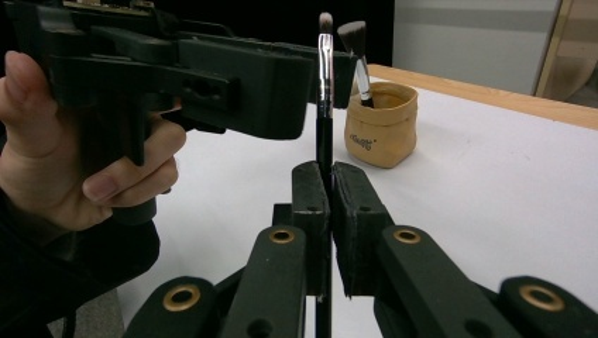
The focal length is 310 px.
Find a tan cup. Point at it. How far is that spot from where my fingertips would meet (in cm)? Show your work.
Where the fingertips would meet: pixel (322, 186), depth ≈ 11.2 cm
Tan cup: pixel (381, 137), depth ≈ 33.2 cm
Ahead = object depth - fingertip depth = 33.2 - 11.2 = 22.0 cm
Right of the fingertips ≈ 8.1 cm
Down from the fingertips ≈ -4.1 cm
Straight-line distance = √(ahead² + right² + down²) = √(22.0² + 8.1² + (-4.1)²) = 23.8 cm
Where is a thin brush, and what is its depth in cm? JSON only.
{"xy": [351, 31], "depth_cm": 28.1}
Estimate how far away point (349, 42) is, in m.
0.288
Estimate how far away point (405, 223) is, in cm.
28.7
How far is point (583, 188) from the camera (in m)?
0.281
